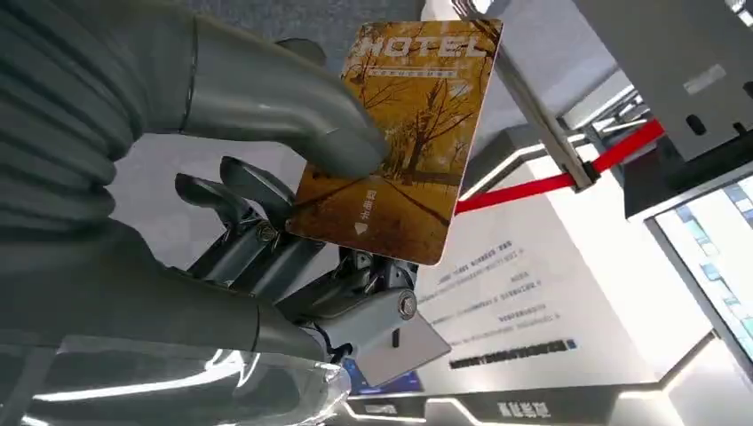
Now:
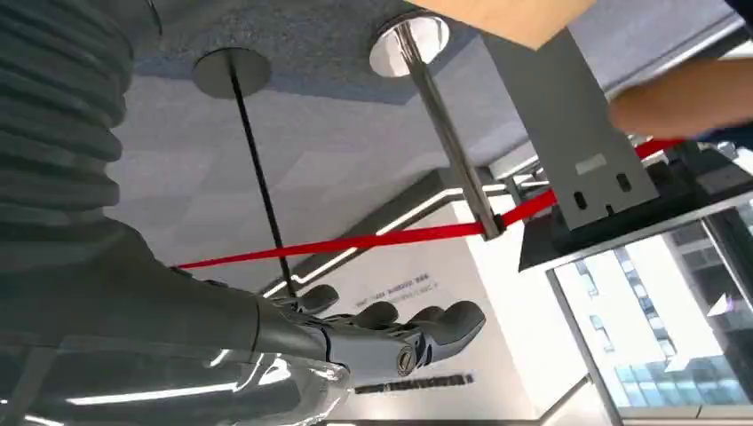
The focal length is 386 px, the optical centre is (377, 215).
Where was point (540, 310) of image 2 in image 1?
[644, 264]
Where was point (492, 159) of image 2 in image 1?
[565, 109]
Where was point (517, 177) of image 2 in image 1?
[597, 124]
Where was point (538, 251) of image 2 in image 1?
[646, 194]
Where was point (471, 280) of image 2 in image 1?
[561, 241]
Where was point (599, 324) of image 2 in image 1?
[715, 274]
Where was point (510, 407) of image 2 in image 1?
[623, 371]
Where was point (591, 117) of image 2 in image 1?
[701, 23]
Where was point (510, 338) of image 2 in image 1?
[613, 298]
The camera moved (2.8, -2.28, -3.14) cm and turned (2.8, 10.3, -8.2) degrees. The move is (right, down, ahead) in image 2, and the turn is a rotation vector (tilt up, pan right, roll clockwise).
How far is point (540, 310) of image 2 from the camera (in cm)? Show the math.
Same point in image 1: (644, 264)
Lens distortion: small
Corrected for the turn = (644, 264) rotated by (-2.8, -10.3, 8.2) degrees = (544, 307)
Parallax in x = 544 - 540 = 4 px, too small to triangulate
Estimated depth ≈ 273.5 cm
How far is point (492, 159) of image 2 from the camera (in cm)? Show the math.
Same point in image 1: (565, 109)
Lens distortion: small
Corrected for the turn = (565, 109) rotated by (-2.8, -10.3, 8.2) degrees = (495, 156)
Parallax in x = 495 - 492 = 3 px, too small to triangulate
Estimated depth ≈ 322.5 cm
